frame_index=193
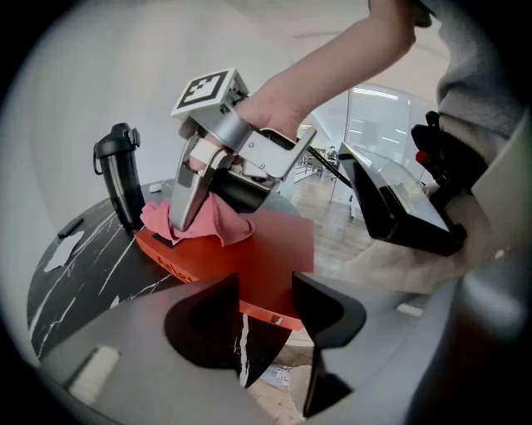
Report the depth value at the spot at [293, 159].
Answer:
around 0.12m
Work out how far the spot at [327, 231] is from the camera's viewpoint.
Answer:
around 1.49m
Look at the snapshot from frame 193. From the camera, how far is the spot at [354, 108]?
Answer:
around 1.67m
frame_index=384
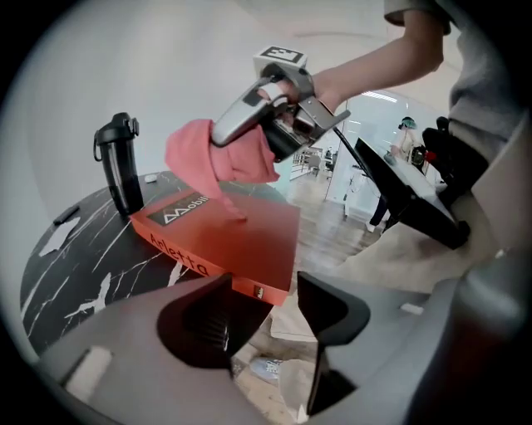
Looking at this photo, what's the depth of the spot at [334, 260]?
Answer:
around 1.10m
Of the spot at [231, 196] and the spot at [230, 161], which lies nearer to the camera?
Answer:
the spot at [230, 161]
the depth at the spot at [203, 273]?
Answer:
around 0.12m
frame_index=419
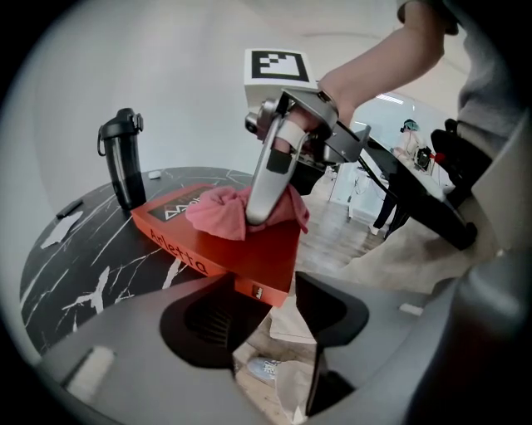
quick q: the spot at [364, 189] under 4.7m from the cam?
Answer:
yes
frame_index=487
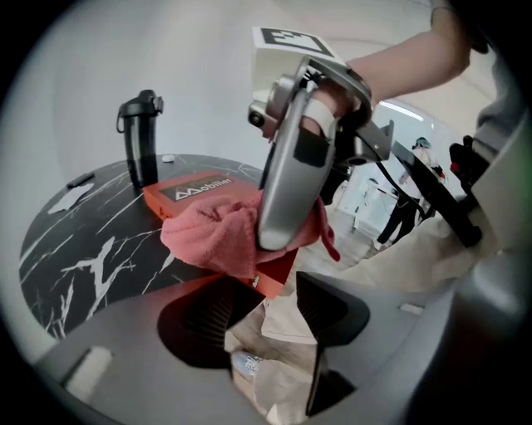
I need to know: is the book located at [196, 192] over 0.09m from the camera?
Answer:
yes
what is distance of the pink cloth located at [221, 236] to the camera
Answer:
around 0.08m
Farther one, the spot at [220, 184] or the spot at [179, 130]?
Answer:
the spot at [179, 130]
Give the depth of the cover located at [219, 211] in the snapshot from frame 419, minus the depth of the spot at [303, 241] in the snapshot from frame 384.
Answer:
-1.20m
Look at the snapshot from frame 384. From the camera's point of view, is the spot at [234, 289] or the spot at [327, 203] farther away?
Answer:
the spot at [327, 203]
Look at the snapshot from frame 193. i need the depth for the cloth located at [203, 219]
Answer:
around 0.14m
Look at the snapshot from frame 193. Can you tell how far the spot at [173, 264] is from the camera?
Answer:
around 0.12m
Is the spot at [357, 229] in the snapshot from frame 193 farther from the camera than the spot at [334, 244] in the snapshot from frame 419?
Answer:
yes
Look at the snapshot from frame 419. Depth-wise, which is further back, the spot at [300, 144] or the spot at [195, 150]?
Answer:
the spot at [195, 150]
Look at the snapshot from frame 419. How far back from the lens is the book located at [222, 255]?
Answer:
around 0.11m
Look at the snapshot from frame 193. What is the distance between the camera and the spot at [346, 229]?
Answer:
around 1.54m
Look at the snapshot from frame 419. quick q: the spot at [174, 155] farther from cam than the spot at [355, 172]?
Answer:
no
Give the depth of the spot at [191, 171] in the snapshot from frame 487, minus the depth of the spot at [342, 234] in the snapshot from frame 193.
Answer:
-1.08m
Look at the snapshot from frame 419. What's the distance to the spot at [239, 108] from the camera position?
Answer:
around 0.82m
